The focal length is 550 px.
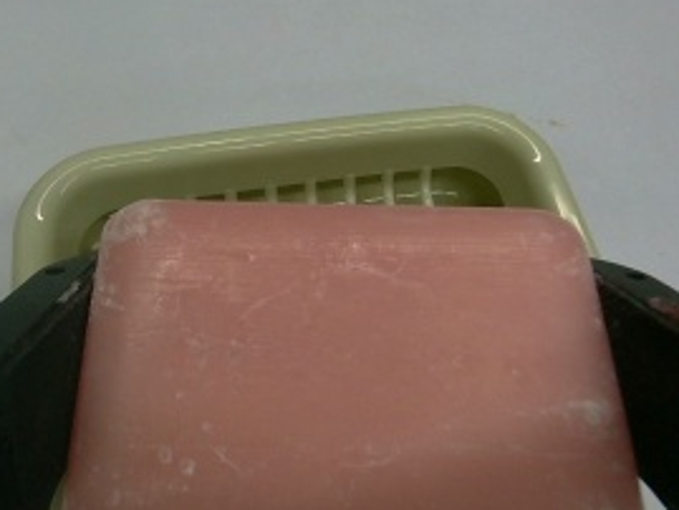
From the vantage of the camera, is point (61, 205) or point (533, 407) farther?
point (61, 205)

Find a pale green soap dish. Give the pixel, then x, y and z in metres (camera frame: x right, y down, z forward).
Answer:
(273, 160), at (-0.015, -0.022, 0.126)

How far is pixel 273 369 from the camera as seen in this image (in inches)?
2.52

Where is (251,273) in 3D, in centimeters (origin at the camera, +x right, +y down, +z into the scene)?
(-1.1, 0.2, 6.8)

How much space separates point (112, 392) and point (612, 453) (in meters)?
0.06

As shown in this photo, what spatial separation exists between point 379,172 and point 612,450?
0.274ft

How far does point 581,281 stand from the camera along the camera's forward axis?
7.6 cm

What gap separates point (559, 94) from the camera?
183mm

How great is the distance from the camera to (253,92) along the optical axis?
169mm

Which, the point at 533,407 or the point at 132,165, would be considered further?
the point at 132,165

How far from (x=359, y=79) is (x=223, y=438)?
0.458 feet

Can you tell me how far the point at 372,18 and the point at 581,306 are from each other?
14.4cm

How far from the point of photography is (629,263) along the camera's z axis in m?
0.16

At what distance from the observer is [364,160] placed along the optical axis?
13.2 centimetres

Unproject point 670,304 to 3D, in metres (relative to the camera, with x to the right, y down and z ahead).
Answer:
(0.044, 0.007, 0.079)

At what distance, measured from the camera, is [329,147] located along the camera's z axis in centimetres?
12.7

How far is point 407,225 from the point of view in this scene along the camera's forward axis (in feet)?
0.24

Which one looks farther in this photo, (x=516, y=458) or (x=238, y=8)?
(x=238, y=8)
